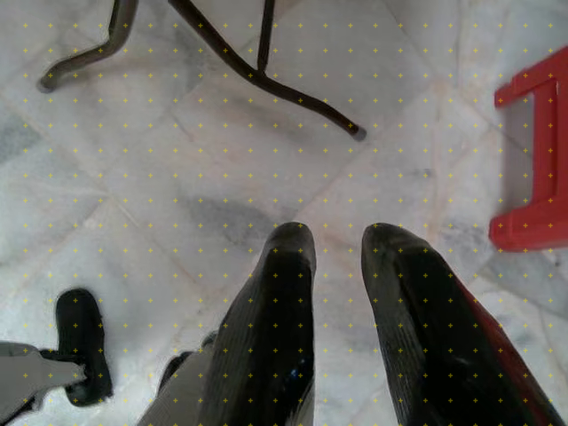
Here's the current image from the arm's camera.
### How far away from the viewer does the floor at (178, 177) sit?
~682 mm.

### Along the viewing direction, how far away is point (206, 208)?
~674 mm.

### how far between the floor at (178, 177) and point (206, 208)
~80 mm.

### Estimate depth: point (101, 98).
~706 mm.

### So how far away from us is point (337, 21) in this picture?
~786 mm.

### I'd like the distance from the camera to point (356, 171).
~703 mm.

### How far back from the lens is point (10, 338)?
~621 mm.

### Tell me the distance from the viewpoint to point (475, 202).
~704 mm.

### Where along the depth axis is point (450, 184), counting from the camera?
~708 mm.

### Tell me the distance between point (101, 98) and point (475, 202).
~769 mm.

